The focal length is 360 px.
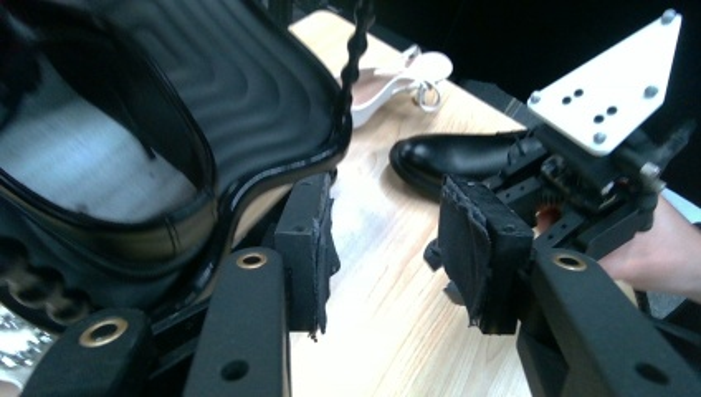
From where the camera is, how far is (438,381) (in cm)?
32.4

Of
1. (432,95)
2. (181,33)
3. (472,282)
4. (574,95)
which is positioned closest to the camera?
(472,282)

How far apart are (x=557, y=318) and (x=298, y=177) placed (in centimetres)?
25.4

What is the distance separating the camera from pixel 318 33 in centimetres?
58.1

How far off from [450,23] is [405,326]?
3.891ft

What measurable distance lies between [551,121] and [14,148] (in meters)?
0.291

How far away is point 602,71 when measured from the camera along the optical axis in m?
0.195

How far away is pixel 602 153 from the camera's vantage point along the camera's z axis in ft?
0.623

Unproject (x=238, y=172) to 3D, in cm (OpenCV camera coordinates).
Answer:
(-8.6, -2.0, 27.7)

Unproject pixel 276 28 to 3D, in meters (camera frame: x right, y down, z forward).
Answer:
(-0.067, -0.153, 0.323)

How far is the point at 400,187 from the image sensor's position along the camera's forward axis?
0.438 metres

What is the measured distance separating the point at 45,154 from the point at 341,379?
267 mm

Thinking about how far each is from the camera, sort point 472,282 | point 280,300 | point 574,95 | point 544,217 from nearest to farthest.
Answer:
1. point 280,300
2. point 472,282
3. point 574,95
4. point 544,217

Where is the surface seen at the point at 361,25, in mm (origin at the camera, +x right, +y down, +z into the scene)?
(8, -129, 267)

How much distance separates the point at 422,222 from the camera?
41.6cm

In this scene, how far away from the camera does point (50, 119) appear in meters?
0.199

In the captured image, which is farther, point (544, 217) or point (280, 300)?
point (544, 217)

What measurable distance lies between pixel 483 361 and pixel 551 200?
18.4 cm

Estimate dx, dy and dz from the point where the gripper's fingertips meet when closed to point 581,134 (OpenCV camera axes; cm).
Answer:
(11.5, -3.7, 8.2)

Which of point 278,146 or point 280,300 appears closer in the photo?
point 280,300

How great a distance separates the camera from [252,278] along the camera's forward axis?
0.068 m

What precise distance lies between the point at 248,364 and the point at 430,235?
37.3 cm

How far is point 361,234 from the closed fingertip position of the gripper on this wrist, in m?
0.284

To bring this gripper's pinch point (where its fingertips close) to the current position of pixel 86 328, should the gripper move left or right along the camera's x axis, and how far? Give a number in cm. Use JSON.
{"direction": "left", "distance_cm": 5.4}

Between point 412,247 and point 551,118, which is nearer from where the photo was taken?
point 551,118

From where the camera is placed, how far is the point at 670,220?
234mm

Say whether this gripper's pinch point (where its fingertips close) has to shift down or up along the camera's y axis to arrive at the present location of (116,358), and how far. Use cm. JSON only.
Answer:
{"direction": "down", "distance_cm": 2.2}
